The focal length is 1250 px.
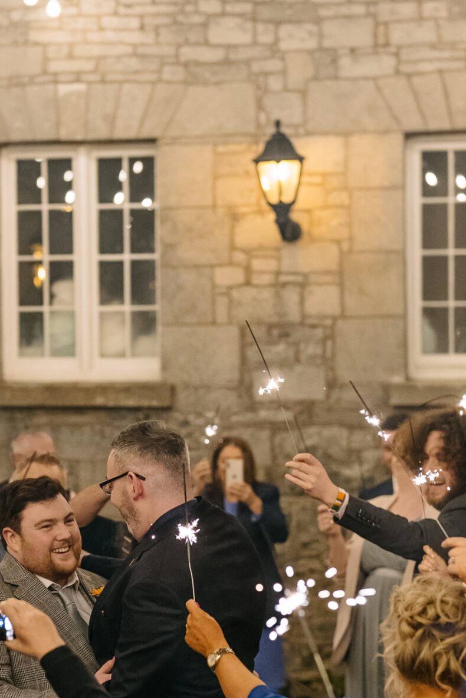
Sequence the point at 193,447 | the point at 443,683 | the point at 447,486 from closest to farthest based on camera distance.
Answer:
1. the point at 443,683
2. the point at 447,486
3. the point at 193,447

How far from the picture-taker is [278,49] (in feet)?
28.0

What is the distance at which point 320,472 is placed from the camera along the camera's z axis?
4065 millimetres

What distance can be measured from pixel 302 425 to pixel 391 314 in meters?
0.95

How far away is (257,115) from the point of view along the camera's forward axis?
8.53 metres

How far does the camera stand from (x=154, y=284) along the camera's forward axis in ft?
29.1

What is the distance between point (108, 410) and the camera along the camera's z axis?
333 inches

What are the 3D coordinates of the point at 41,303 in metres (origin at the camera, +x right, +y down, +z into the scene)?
(-1.36, -0.33, 8.83)

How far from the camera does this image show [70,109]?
8627mm

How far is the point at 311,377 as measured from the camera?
8444 mm

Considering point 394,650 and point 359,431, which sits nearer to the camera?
point 394,650

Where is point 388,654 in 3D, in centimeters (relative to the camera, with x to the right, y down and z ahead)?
(34, 67, 275)

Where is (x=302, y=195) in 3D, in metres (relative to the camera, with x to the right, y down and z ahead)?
(0.46, -1.02, 8.51)

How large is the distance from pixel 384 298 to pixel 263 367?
96 cm

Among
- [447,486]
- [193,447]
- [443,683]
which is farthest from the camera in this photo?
[193,447]

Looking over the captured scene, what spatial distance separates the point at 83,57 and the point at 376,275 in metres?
2.49

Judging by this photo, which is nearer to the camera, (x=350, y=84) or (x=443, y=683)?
(x=443, y=683)

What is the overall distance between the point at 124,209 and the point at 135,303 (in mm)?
665

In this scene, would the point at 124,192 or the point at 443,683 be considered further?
the point at 124,192

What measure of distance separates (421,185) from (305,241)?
3.02 ft

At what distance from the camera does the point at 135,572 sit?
351 cm

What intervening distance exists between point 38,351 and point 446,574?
5.35 m

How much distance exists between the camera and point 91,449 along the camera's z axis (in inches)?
332
